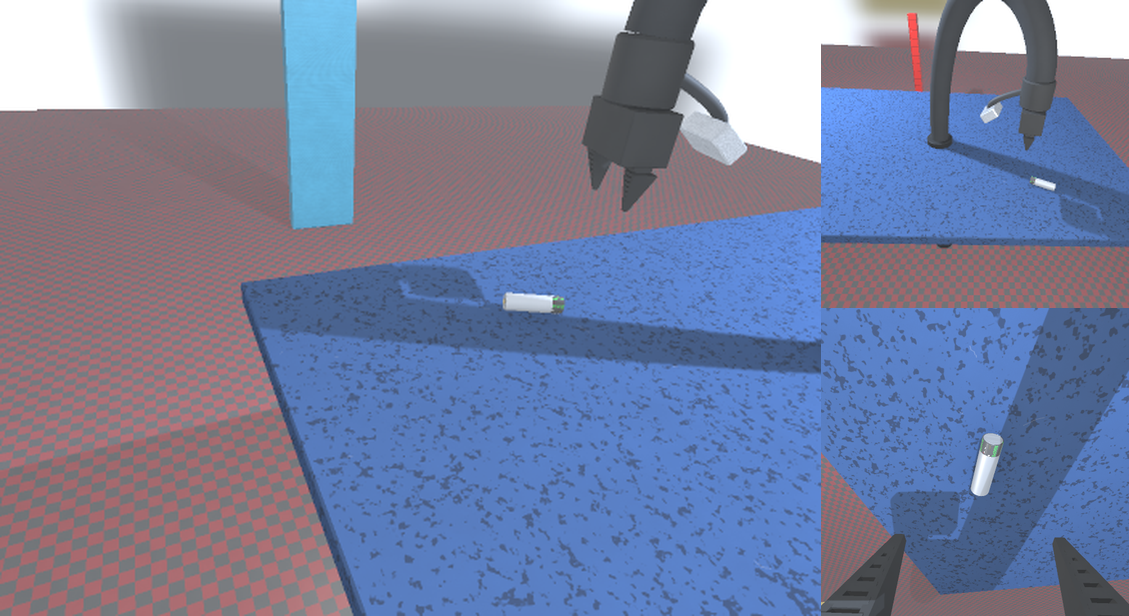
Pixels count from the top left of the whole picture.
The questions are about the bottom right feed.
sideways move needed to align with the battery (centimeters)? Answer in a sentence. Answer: The lateral offset of the battery from the gripper fingertips is 0.7 centimeters to the right.
